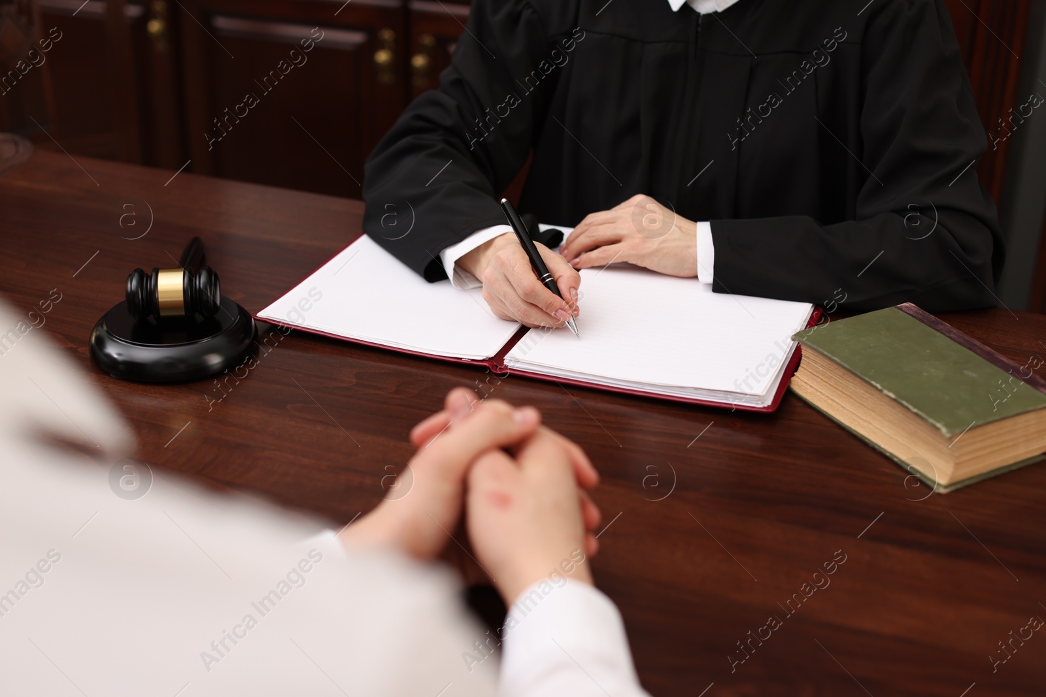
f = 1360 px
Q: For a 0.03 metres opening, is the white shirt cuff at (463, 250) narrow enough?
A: no
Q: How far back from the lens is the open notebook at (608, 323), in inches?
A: 43.0 inches
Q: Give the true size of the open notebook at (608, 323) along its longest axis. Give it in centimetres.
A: 42.3 centimetres
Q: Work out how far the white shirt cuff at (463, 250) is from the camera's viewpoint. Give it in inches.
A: 45.9 inches
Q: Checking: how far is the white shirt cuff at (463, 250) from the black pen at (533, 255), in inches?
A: 3.3 inches
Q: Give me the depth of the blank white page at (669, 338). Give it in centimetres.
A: 106.8 centimetres
